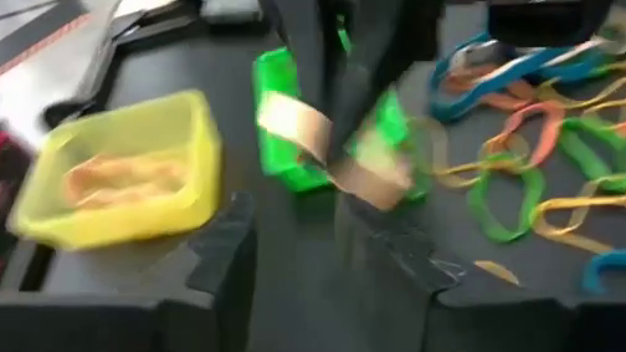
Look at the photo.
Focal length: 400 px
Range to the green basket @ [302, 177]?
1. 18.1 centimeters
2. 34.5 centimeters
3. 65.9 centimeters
2.
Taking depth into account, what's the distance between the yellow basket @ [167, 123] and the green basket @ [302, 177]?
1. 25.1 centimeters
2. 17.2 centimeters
2.
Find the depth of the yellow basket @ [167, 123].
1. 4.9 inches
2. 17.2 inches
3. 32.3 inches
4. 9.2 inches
2.
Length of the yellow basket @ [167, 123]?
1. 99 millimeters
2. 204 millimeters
2.
